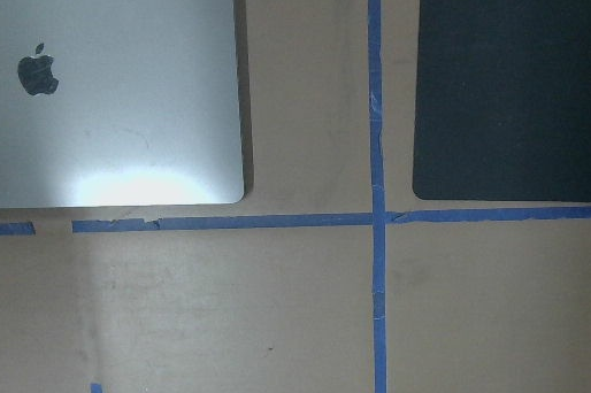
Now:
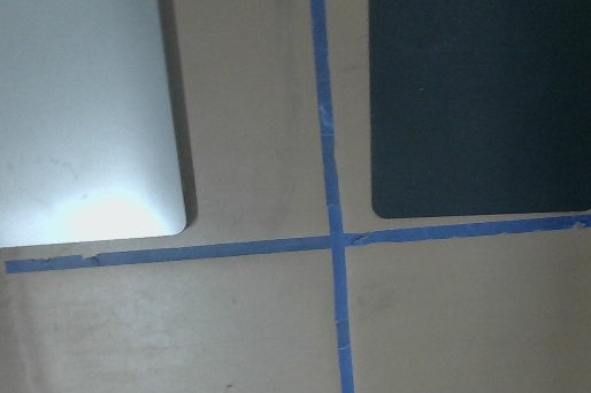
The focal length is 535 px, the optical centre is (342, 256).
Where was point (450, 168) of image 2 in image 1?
[485, 156]
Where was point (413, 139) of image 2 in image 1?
[453, 128]
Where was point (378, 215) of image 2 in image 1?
[417, 196]
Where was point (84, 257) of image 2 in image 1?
[146, 221]
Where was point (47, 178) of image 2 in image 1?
[121, 146]
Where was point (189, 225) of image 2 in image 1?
[245, 196]
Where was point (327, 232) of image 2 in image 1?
[370, 209]
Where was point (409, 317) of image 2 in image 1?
[440, 293]
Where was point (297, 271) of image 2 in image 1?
[340, 244]
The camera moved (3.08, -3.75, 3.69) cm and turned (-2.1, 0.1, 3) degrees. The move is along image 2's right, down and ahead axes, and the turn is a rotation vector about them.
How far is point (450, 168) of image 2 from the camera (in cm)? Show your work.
Same point in image 1: (485, 156)
Lens distortion: small
Corrected for the turn = (485, 156) rotated by (2.1, -0.1, -3) degrees = (479, 128)
Shift in y = 128 - 168 = -40 px
Pixels from centre = 128 - 256 = -128 px
Depth = (focal length × move down - pixels from centre × move ahead) / shift = (535 × (-3.75) - (-128) × 3.69) / (-40) = (-2006.25 - (-472.32)) / (-40) = -1533.93 / (-40) = 38.3 cm
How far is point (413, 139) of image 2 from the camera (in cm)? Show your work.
Same point in image 1: (453, 128)
Lens distortion: small
Corrected for the turn = (453, 128) rotated by (2.1, -0.1, -3) degrees = (446, 101)
Shift in y = 101 - 139 = -38 px
Pixels from centre = 101 - 256 = -155 px
Depth = (focal length × move down - pixels from centre × move ahead) / shift = (535 × (-3.75) - (-155) × 3.69) / (-38) = (-2006.25 - (-571.95)) / (-38) = -1434.3 / (-38) = 37.7 cm
